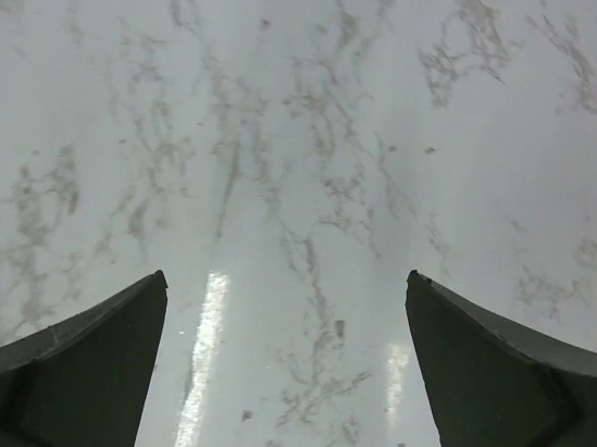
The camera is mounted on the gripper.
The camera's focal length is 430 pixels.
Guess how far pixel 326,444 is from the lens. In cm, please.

That's 32.0 cm.

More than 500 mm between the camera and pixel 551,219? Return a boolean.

false

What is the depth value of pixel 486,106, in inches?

The depth is 12.7 in.

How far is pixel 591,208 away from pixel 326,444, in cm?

Just about 26.0 cm.

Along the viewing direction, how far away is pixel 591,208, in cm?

I'd estimate 30.8 cm.

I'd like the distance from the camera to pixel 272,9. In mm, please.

It's 353 mm away.

